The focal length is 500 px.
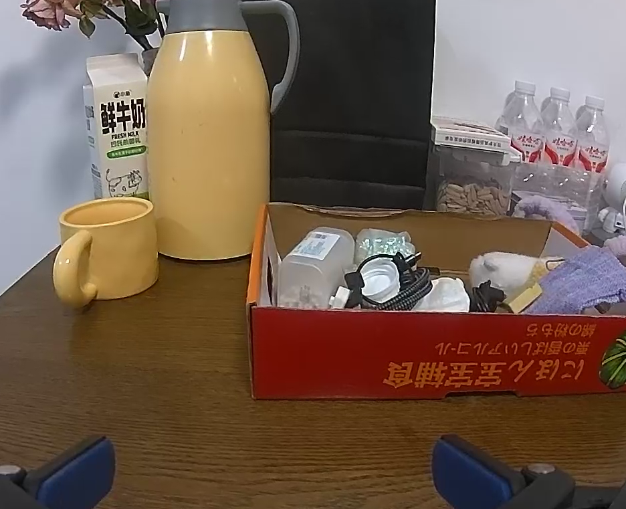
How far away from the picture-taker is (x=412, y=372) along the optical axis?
316 millimetres

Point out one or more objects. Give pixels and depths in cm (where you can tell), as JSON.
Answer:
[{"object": "black paper bag", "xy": [355, 97], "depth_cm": 62.5}, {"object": "purple knit pouch", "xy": [586, 285], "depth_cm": 33.2}, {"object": "red cardboard box", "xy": [445, 362], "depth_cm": 31.4}, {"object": "clear plastic container", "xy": [315, 265]}, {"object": "yellow mug", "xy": [108, 251], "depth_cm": 43.0}]

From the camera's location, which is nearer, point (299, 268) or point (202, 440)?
point (202, 440)

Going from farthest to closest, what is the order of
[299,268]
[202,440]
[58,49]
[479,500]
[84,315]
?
[58,49], [84,315], [299,268], [202,440], [479,500]

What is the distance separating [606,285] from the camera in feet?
1.069

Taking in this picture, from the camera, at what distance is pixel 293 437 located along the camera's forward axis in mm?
289

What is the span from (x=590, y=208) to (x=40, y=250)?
3.147 ft

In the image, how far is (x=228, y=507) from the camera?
0.234 meters

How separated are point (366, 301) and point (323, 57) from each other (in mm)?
372

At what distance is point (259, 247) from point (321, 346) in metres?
0.111

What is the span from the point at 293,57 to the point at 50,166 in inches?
19.93

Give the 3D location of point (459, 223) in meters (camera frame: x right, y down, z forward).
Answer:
(0.157, -0.036, 0.520)

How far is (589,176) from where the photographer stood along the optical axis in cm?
69.9

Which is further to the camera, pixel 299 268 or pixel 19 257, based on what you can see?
pixel 19 257

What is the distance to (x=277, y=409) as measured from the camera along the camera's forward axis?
0.314 metres

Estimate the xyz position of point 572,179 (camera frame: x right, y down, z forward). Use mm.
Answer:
(408, -127, 707)

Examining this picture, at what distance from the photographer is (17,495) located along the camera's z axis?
7.2 centimetres

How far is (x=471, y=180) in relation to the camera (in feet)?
2.099
